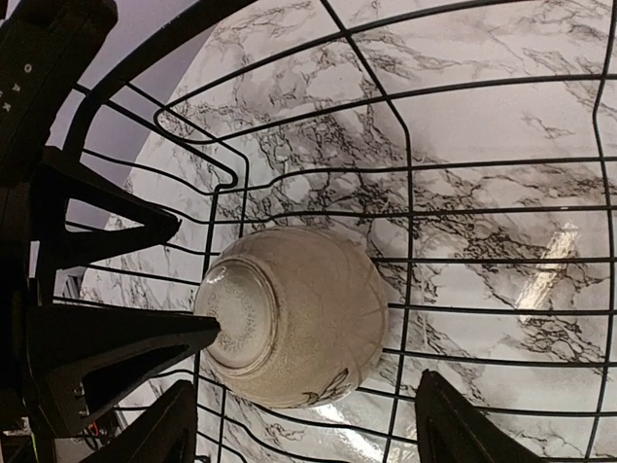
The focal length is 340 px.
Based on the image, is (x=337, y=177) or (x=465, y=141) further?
(x=337, y=177)

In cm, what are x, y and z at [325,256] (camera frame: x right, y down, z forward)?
(0.9, 1.3, 17.0)

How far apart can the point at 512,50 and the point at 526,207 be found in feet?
0.391

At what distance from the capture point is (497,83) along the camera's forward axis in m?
0.192

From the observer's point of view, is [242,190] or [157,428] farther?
[242,190]

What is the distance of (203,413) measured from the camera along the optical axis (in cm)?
27.2

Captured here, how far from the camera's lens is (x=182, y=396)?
0.083 meters

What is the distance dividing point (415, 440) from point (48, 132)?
0.232 meters

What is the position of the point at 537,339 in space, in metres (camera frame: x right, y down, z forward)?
(0.130, 0.061, 0.152)

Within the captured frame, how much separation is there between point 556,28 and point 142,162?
49.2cm

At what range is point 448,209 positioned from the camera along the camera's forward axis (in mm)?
198

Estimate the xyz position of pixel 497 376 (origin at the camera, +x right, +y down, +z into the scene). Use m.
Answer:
(0.109, 0.084, 0.160)

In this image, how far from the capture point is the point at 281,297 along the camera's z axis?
0.150 m

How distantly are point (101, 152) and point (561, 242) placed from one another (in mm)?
541

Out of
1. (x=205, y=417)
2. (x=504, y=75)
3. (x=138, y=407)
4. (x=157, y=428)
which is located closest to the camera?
(x=157, y=428)

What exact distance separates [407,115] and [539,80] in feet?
0.329

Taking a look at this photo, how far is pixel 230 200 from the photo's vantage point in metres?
0.305

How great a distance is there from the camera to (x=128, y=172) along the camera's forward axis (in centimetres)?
45.2

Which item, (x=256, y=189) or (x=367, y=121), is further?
(x=256, y=189)

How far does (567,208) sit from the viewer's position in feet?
0.512

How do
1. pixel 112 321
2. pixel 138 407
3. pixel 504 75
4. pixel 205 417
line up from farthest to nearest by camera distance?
pixel 138 407
pixel 205 417
pixel 504 75
pixel 112 321

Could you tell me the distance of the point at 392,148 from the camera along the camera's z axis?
0.746 ft

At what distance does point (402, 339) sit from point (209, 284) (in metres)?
0.120
